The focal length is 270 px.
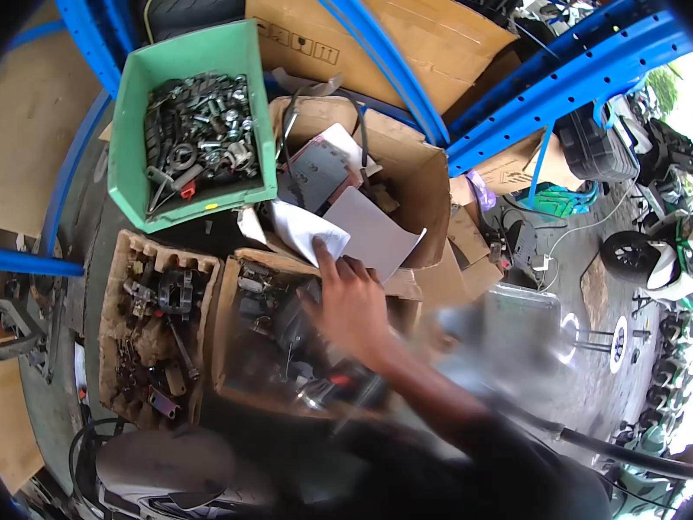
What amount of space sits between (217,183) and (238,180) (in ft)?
0.104

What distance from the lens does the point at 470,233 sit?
0.552 m

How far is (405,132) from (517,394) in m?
0.921

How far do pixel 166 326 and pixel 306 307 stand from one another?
0.321m

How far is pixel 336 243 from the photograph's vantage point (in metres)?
0.381

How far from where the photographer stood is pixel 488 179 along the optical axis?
59.4cm

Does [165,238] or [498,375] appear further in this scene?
[498,375]

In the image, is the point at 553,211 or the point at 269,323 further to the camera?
the point at 553,211

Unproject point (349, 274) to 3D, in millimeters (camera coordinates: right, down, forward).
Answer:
(4, 19, 349)

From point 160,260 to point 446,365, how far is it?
0.742 meters

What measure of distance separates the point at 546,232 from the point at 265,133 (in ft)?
3.318

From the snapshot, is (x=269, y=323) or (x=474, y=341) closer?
(x=269, y=323)

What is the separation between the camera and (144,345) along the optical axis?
1.221 ft

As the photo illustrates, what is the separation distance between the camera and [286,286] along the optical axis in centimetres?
54.4

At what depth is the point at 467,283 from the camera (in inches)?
22.41

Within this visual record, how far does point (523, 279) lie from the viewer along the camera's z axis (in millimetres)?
718

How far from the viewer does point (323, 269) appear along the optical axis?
33.5cm

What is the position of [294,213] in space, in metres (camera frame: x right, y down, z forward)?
(-0.072, -0.064, 0.360)

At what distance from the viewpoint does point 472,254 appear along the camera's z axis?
555 mm

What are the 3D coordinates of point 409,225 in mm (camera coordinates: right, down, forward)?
(129, -71, 529)

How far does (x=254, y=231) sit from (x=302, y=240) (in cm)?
6.7
